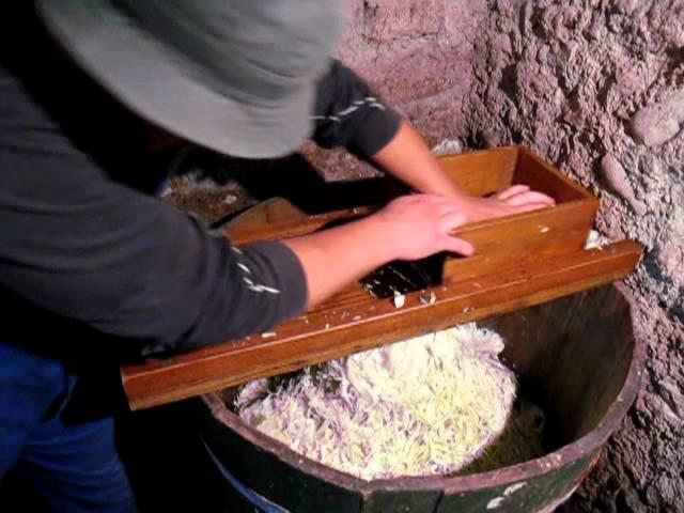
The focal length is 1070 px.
| the barrel rim size along longest axis | 0.68 metres |
